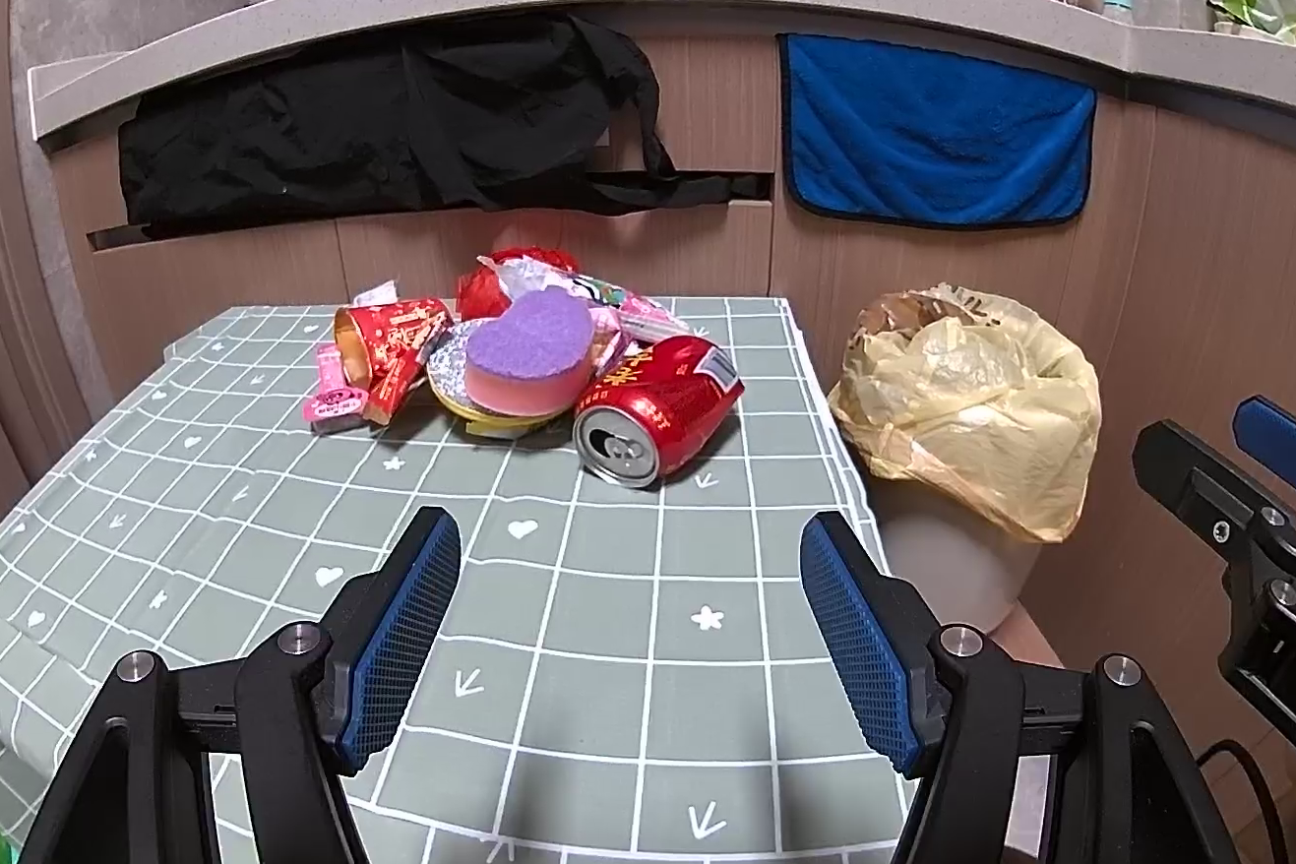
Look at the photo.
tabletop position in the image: (606, 636)
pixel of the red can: (660, 404)
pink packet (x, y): (331, 395)
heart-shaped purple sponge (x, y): (527, 360)
